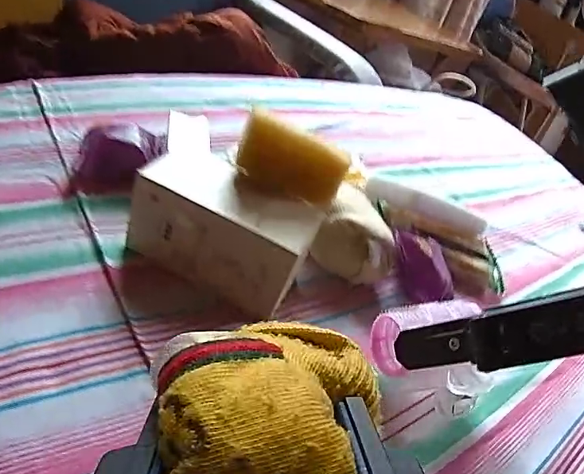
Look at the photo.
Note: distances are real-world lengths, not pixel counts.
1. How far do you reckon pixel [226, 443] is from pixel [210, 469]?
0.006m
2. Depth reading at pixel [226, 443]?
0.086m
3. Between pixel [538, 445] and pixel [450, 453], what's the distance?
0.072m
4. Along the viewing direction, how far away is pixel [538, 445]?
0.252m
